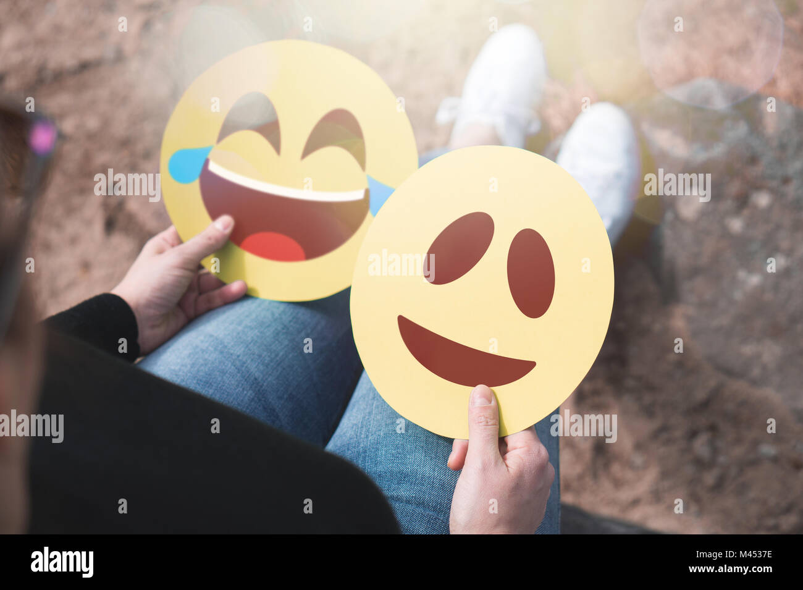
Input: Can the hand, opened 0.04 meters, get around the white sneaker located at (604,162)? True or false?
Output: false
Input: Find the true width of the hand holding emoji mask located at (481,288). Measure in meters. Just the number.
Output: 0.201
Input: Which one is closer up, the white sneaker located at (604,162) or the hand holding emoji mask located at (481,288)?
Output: hand holding emoji mask
